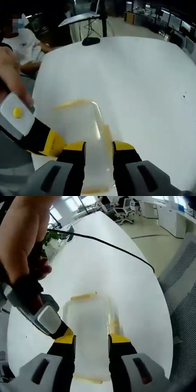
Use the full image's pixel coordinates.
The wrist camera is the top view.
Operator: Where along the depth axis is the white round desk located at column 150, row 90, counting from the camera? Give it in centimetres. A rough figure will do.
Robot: 25
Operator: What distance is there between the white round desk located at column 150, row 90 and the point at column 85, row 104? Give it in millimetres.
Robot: 209
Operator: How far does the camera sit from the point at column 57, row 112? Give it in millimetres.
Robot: 232
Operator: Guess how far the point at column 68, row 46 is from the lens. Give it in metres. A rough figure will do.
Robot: 0.42
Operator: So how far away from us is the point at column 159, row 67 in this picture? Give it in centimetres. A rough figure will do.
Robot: 30
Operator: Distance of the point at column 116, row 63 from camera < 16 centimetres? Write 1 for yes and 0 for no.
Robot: 0
